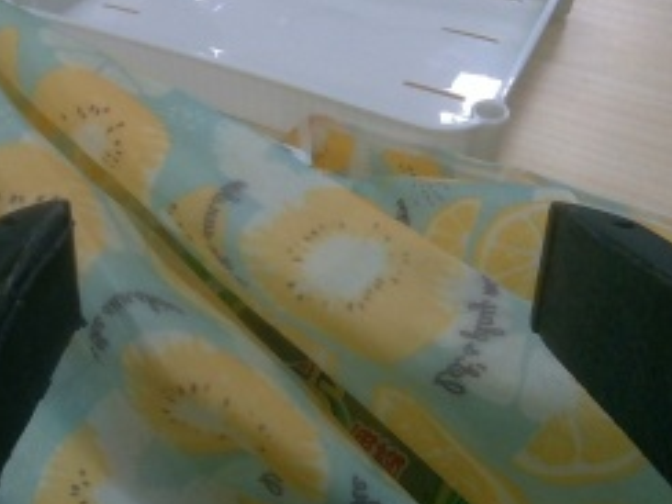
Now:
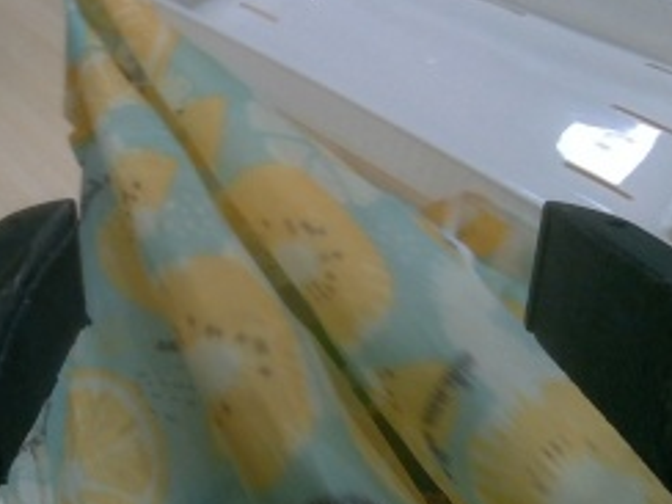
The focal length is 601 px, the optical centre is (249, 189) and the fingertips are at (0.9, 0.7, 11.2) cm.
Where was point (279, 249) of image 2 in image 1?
[77, 134]
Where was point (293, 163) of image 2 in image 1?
[82, 66]
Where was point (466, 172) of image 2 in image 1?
[310, 98]
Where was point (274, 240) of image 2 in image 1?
[72, 129]
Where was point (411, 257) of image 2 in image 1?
[196, 125]
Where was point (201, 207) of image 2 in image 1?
[2, 111]
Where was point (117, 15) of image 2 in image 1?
out of view
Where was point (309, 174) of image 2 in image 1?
[98, 74]
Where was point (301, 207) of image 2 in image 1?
[88, 95]
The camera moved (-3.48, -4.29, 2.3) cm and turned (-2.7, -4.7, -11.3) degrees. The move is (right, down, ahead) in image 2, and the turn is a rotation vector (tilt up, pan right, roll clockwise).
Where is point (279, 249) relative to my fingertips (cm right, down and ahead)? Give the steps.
Match in image 1: (77, 134)
Lens distortion: small
Corrected for the turn = (77, 134) rotated by (2.7, 4.7, 11.3) degrees = (145, 79)
Disparity in y = 79 − 249 = -170 px
Pixels from centre = 79 − 189 = -110 px
Depth = (focal length × move down − pixels from centre × move ahead) / disparity = (601 × (-4.29) − (-110) × 2.3) / (-170) = (-2578.29 − (-253)) / (-170) = -2325.29 / (-170) = 13.7 cm
Right of the camera = (x − centre x) × depth / focal length = (279 − 249) × 13.7 / 601 = 0.7 cm
Down from the camera = (y − centre y) × depth / focal length = (249 − 189) × 13.7 / 601 = 1.4 cm
Offset = (right, down, depth) − fingertips = (0.7, 1.4, 13.7) − (0.9, 0.7, 11.2) = (-0.2, 0.7, 2.5) cm
Between the fingers? no
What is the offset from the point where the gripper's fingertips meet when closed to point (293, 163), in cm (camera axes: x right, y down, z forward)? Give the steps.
Match in image 1: (82, 66)
Lens distortion: small
Corrected for the turn = (82, 66) rotated by (2.7, 4.7, 11.3) degrees = (162, 13)
Disparity in y = 13 − 163 = -150 px
Pixels from centre = 13 − 189 = -176 px
Depth = (focal length × move down − pixels from centre × move ahead) / disparity = (601 × (-4.29) − (-176) × 2.3) / (-150) = (-2578.29 − (-404.8)) / (-150) = -2173.49 / (-150) = 14.5 cm
Right of the camera = (x − centre x) × depth / focal length = (293 − 249) × 14.5 / 601 = 1.1 cm
Down from the camera = (y − centre y) × depth / focal length = (163 − 189) × 14.5 / 601 = -0.6 cm
Offset = (right, down, depth) − fingertips = (1.1, -0.6, 14.5) − (0.9, 0.7, 11.2) = (0.2, -1.3, 3.3) cm
Between the fingers? no
